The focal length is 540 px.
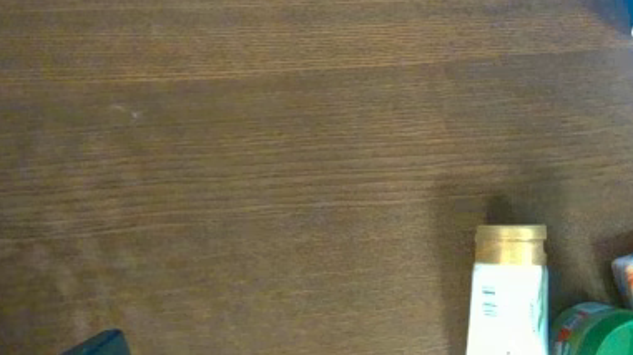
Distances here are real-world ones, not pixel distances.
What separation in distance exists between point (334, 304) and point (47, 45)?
11.18 inches

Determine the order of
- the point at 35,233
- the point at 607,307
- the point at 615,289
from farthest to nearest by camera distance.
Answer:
the point at 35,233 > the point at 615,289 > the point at 607,307

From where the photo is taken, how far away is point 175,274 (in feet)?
1.315

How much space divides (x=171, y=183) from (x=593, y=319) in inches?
11.91

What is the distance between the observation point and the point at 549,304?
373 millimetres

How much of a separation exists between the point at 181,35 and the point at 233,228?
150 mm

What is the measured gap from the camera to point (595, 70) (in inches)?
15.32

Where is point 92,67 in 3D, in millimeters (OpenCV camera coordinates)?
(-162, -81, 424)

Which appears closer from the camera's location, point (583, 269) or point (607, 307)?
point (607, 307)

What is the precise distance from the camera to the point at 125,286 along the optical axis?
40.3cm

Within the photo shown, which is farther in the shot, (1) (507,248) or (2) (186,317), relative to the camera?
(2) (186,317)

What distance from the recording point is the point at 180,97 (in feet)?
1.364

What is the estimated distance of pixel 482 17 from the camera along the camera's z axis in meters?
0.402

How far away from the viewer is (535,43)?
15.59 inches

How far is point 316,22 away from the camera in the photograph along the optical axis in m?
0.413

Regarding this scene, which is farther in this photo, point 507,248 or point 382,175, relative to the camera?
point 382,175

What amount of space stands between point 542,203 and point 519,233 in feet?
0.192

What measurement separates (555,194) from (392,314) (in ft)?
0.490

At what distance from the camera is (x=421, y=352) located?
37.8 centimetres

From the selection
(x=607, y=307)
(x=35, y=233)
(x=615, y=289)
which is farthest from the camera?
(x=35, y=233)

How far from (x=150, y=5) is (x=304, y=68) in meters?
0.126

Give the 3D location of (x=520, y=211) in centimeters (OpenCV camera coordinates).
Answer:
(15.1, 2.5, 38.2)

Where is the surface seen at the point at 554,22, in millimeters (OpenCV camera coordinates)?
(185, -122, 396)
